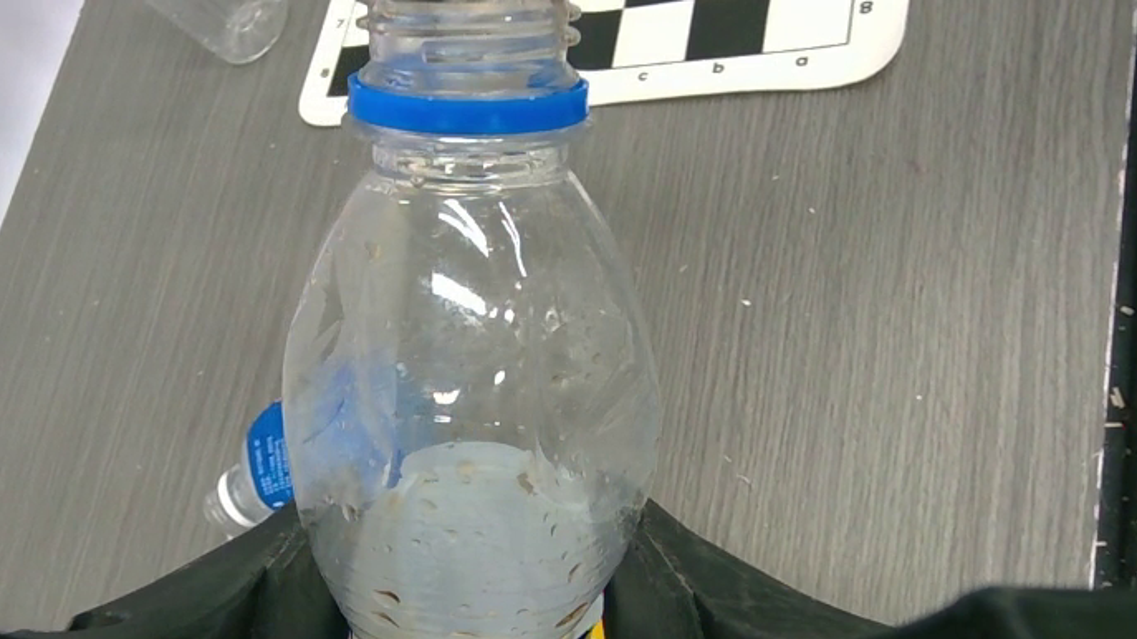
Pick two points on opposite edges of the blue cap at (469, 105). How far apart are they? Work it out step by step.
True span ≈ 2.8 cm
Endpoints: (349, 102), (585, 109)
Span in pixels = sqrt((585 - 349)^2 + (109 - 102)^2) = 236 px
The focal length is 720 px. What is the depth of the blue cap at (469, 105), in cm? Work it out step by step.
Depth = focal length * true span / span in pixels = 720 * 2.8 / 236 = 8.5 cm
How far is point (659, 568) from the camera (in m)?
0.093
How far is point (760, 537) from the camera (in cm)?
28.8
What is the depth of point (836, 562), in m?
0.274
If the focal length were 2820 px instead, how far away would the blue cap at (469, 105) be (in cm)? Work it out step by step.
Depth = focal length * true span / span in pixels = 2820 * 2.8 / 236 = 33.5 cm
